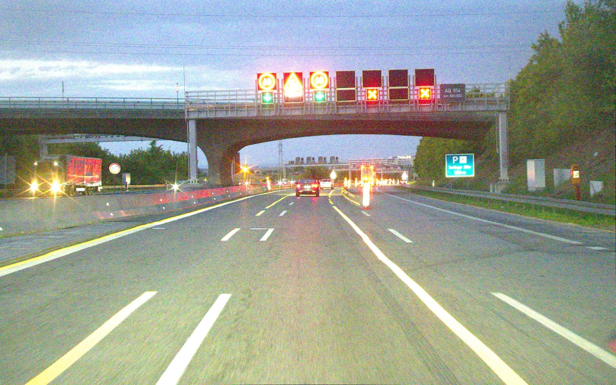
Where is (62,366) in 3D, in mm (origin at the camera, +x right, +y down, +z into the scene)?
(-1934, 1404, 8736)

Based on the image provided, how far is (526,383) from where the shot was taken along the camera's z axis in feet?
26.8

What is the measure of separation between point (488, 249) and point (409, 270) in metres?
5.89

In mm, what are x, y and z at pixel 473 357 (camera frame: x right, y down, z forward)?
(1417, 1418, 9301)

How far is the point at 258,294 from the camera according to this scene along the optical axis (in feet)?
47.1

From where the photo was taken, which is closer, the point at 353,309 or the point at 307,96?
the point at 353,309

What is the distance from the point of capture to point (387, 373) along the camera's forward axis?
27.9 feet

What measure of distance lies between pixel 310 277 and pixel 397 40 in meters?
60.0

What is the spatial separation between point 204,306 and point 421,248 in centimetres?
1141

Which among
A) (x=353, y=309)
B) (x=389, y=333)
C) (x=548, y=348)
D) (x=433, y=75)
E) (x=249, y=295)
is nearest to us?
(x=548, y=348)

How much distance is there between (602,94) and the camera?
72197mm

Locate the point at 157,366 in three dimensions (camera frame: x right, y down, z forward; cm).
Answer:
(-120, 143, 888)

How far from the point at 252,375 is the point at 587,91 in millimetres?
69325

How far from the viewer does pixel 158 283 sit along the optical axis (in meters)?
15.6

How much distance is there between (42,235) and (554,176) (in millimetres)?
43178

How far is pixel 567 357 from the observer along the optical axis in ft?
30.5

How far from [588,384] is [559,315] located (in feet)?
13.1

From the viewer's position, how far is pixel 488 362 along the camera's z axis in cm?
910

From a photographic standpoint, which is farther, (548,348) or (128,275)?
(128,275)

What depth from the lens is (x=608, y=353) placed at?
943 cm

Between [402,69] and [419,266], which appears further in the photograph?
[402,69]

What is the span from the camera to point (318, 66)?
75.4m

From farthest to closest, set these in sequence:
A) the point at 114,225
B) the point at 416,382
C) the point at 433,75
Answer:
1. the point at 433,75
2. the point at 114,225
3. the point at 416,382
